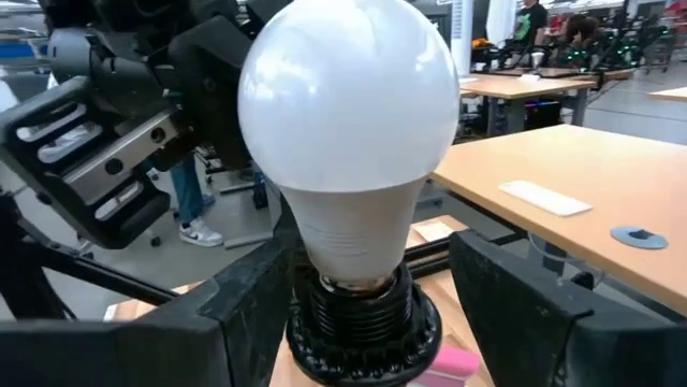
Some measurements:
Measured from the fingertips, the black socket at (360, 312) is 0.021 m away.
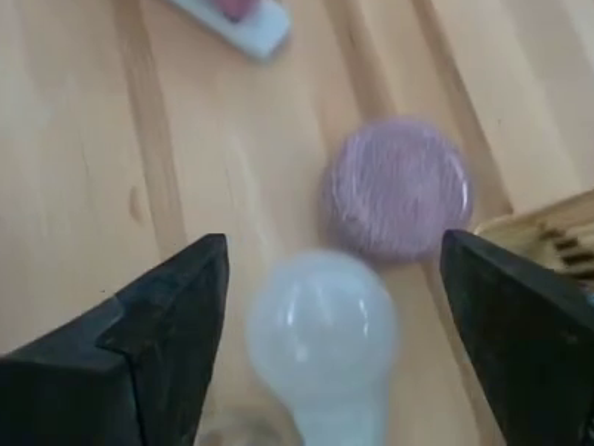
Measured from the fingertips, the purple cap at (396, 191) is 0.087 m away.
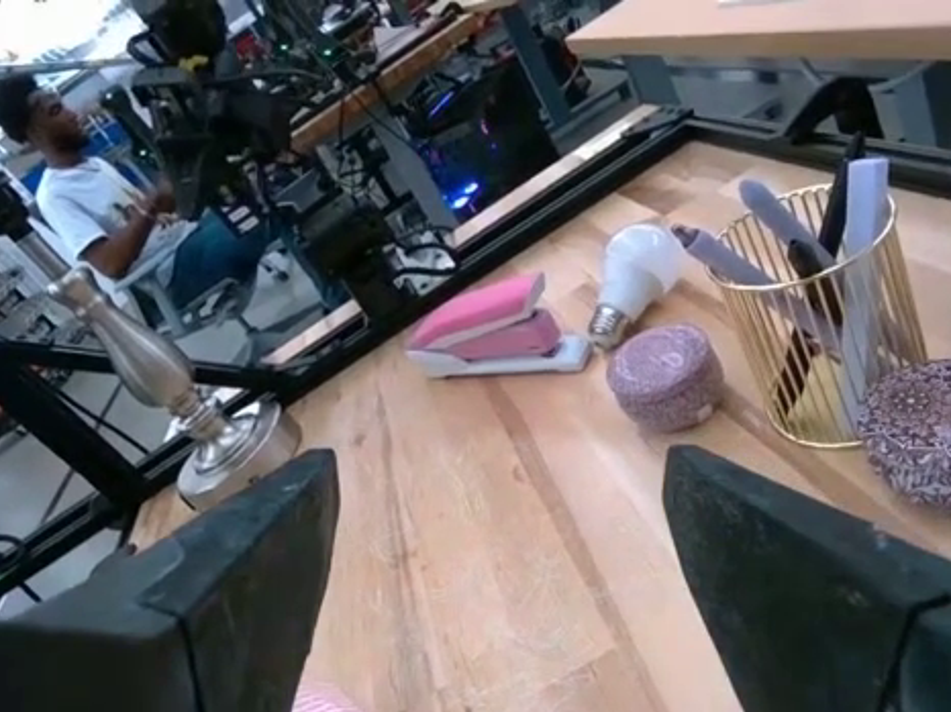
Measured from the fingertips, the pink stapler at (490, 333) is 0.393 m away.
